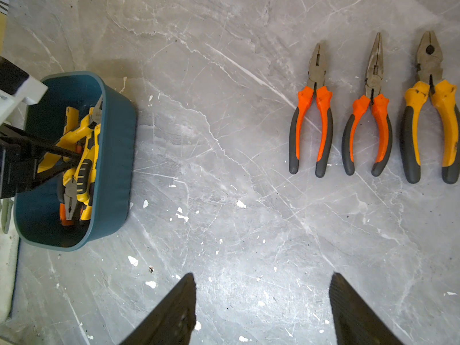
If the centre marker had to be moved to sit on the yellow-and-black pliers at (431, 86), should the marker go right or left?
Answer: right
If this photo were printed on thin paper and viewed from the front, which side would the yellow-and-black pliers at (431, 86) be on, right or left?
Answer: right
